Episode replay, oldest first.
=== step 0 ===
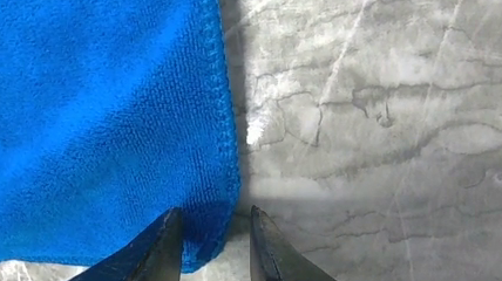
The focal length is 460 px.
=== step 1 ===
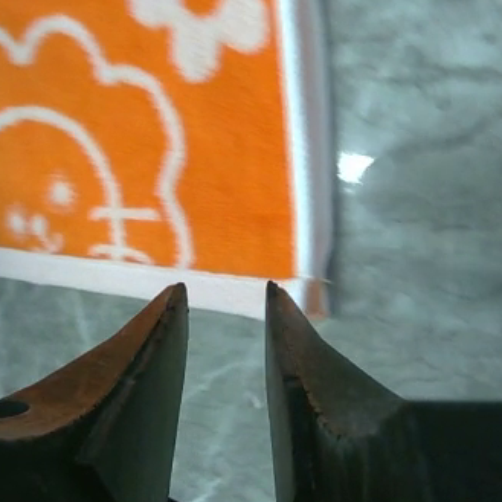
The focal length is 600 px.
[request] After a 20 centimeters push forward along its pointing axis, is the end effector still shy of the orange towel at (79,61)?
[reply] nope
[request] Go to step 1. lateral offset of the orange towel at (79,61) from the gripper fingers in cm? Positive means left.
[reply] 5.5
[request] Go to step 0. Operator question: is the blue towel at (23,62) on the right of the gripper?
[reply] nope
